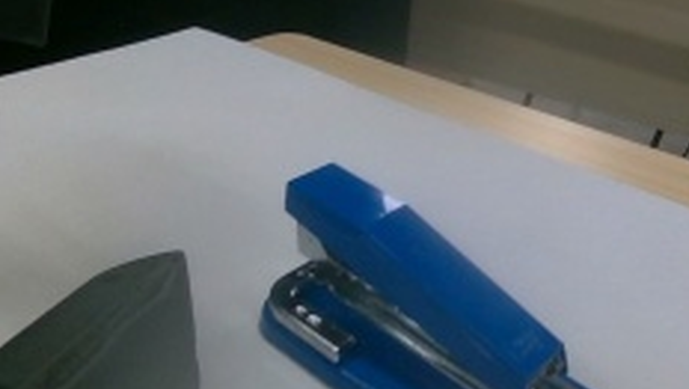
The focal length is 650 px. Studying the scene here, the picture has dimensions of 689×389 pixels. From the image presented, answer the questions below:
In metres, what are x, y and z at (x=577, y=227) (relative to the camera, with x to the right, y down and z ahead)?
(0.114, 0.016, 0.304)

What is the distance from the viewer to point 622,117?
4.584 feet

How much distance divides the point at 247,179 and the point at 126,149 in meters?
0.080

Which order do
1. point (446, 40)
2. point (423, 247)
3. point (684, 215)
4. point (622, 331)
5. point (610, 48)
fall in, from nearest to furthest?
point (423, 247) → point (622, 331) → point (684, 215) → point (610, 48) → point (446, 40)

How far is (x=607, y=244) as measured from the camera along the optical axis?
29.0 centimetres

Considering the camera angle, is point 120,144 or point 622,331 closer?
point 622,331

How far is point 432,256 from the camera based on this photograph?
20.4 centimetres

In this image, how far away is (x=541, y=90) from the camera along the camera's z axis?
1.516 meters

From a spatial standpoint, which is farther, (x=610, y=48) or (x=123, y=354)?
(x=610, y=48)

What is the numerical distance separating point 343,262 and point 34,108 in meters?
0.295

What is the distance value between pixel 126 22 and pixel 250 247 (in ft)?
2.306

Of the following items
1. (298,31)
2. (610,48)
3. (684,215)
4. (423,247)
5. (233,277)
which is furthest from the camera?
(610,48)

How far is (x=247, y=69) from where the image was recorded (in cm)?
49.7

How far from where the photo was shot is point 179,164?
14.56 inches

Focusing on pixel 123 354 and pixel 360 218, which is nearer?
pixel 123 354

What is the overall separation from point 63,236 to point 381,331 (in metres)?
0.169

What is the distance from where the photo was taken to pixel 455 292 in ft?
0.643

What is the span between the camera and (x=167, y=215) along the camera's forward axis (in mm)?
324

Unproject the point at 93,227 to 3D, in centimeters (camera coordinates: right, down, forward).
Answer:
(-11.5, 1.6, 31.7)

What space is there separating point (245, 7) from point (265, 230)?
787 mm

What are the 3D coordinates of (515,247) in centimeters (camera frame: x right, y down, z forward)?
(8.0, 2.5, 29.2)

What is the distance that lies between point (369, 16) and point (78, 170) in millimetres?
954

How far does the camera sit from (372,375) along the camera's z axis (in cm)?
21.5
